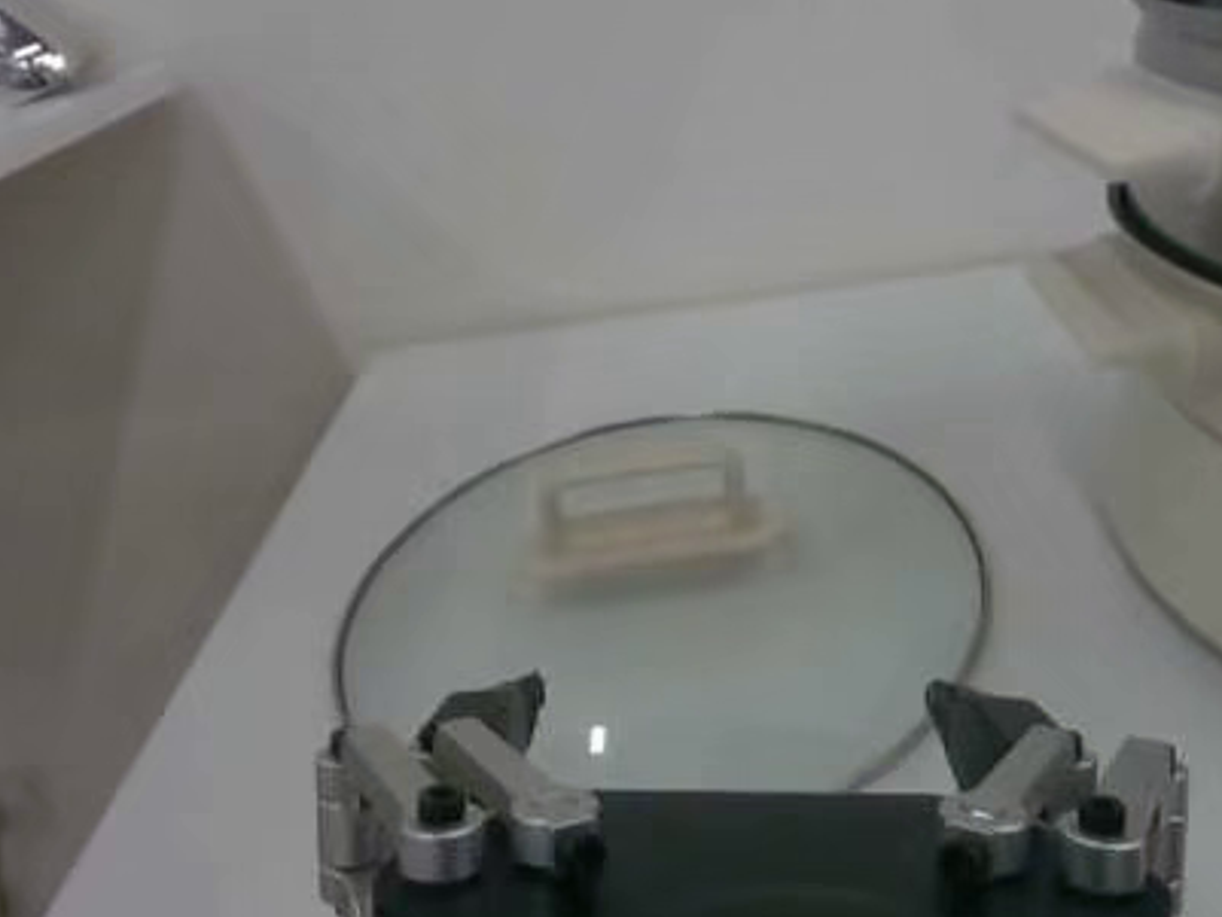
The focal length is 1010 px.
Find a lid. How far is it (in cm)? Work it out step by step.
Pixel: (723, 565)
Edge pixels: (355, 597), (986, 606)
Size in pixels = √((986 − 355)² + (606 − 597)²) = 631 px
Physical size ≈ 27.8 cm
Distance = focal length × physical size / size in pixels = 1010 × 27.8 / 631 = 44.5 cm
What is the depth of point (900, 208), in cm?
67.0
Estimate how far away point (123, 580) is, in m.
0.806
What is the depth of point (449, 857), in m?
0.142
